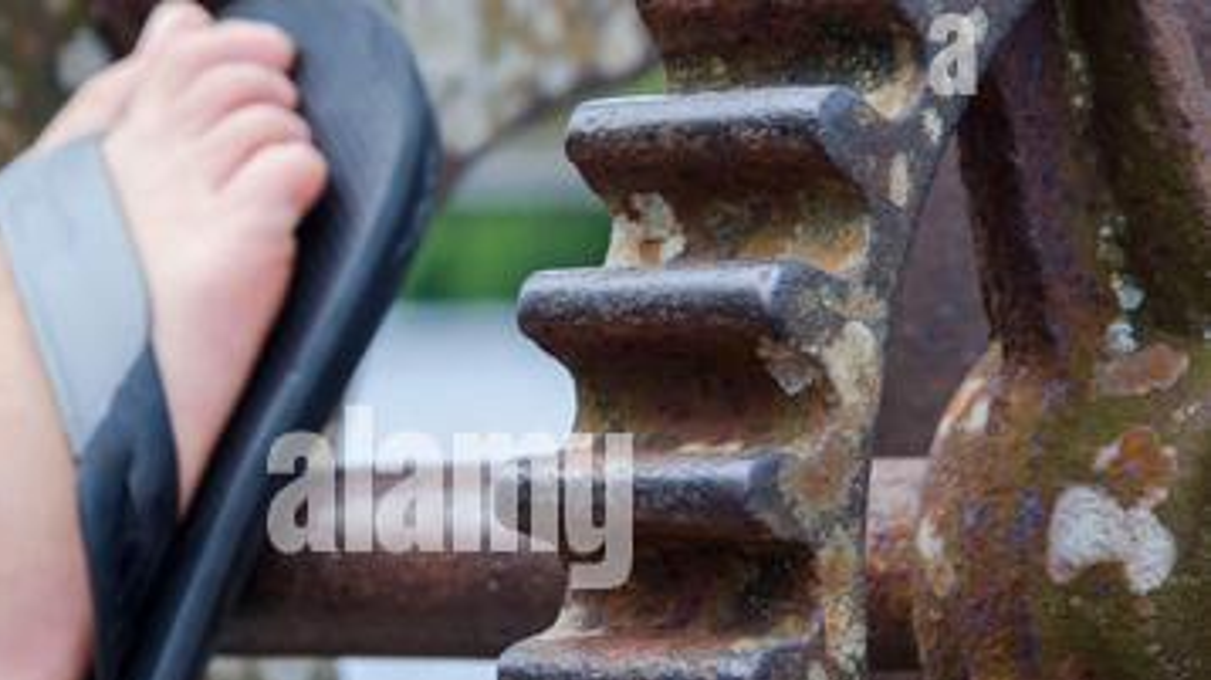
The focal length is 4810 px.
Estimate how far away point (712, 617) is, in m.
0.911
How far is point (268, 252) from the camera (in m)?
1.235
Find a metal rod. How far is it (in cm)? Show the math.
Location: (505, 590)
Endpoints: (235, 617), (904, 563)
Size in the image = √((904 - 235)² + (617 - 563)²) = 671 px
Real size ≈ 16.0 cm
Depth = focal length · real size / size in the image = 4810 · 16.0 / 671 = 114.7 cm
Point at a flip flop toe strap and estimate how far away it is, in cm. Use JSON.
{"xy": [93, 377], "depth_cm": 120.4}
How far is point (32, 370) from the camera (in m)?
1.208
